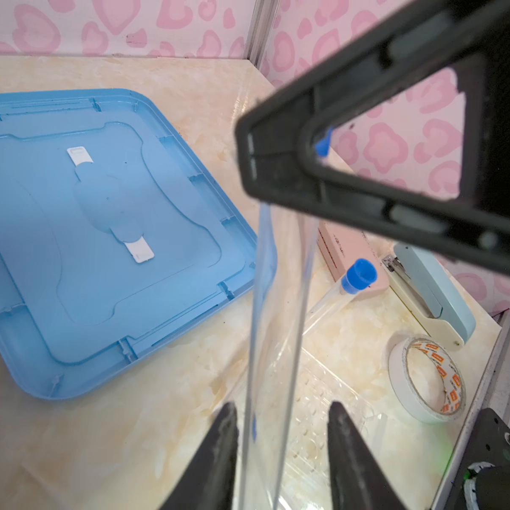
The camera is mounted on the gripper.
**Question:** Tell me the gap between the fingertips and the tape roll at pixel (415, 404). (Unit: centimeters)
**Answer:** Distance is 28.1 cm.

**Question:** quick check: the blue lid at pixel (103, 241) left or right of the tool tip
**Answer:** left

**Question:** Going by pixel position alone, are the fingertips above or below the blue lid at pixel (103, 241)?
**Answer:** In the frame, the fingertips are below the blue lid at pixel (103, 241).

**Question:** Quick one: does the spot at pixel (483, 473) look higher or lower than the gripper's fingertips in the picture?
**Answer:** In the picture, the spot at pixel (483, 473) appears lower than the gripper's fingertips.

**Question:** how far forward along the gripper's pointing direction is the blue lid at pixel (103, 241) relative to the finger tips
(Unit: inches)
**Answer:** Approximately 8.0 in.

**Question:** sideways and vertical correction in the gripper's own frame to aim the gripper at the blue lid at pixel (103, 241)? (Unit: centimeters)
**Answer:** Aligning the claw with the blue lid at pixel (103, 241) in the gripper's frame takes 17.6 cm left and 3.1 cm down.

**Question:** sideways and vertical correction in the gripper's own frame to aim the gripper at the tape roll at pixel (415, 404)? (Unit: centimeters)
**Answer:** Move the gripper 14.9 cm right and 18.9 cm down.

